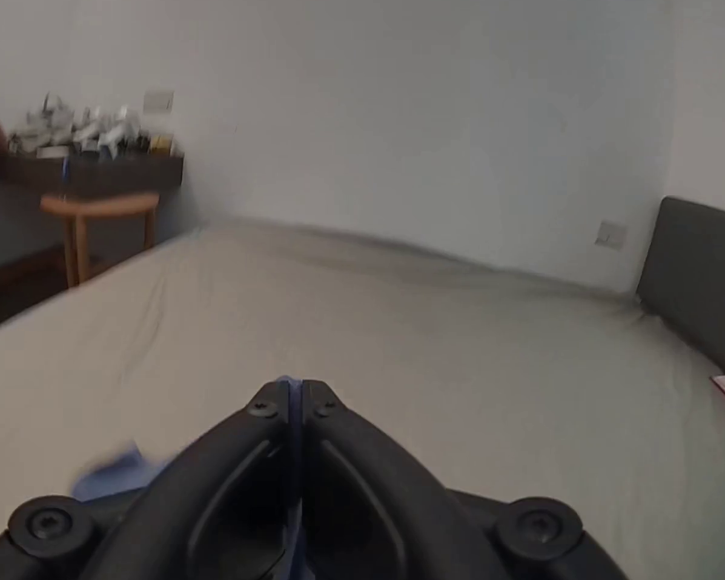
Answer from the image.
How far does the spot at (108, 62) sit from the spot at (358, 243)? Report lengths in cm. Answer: 163
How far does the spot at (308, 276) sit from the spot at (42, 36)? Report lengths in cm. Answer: 196
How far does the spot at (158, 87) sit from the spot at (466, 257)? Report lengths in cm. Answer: 162
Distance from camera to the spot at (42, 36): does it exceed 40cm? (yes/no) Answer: Yes.
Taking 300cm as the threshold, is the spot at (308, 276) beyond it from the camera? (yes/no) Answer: No.
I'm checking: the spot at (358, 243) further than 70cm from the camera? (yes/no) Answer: Yes.
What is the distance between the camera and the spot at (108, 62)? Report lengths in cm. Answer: 117
